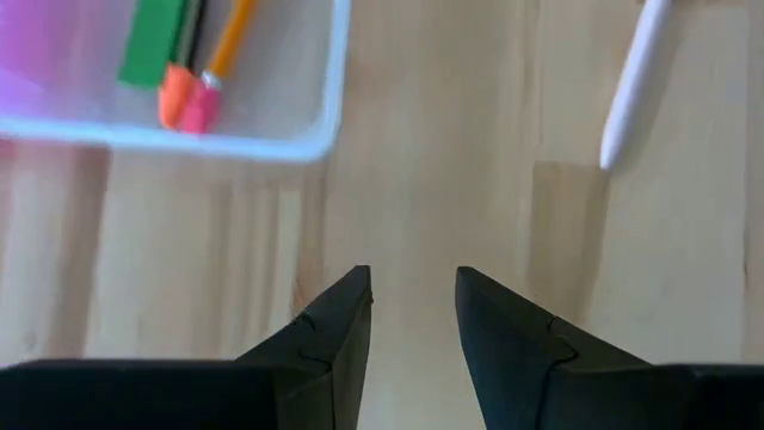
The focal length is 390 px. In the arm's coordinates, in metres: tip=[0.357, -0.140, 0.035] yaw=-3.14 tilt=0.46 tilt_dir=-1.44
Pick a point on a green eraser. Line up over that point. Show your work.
Green eraser: pixel (158, 19)
Where the gripper would land: (417, 278)
Offset right in the picture ~ -0.109 m
Offset up in the picture ~ 0.107 m
Picture right, in the arm's axes = (cos(yaw), sin(yaw)) = (cos(-3.14), sin(-3.14)) = (-1.000, -0.002)
Picture up, in the arm's axes = (-sin(yaw), cos(yaw)) = (0.002, -1.000)
Move = offset right * picture right + offset up * picture up = -0.109 * (-1.000, -0.002) + 0.107 * (0.002, -1.000) = (0.109, -0.107) m
New position = tip + move = (0.357, -0.140) + (0.109, -0.107) = (0.466, -0.247) m
Distance to move = sqrt(0.109**2 + (-0.107)**2) = 0.153 m
Already lined up (within 0.02 m)? 0.153 >= 0.02, so no
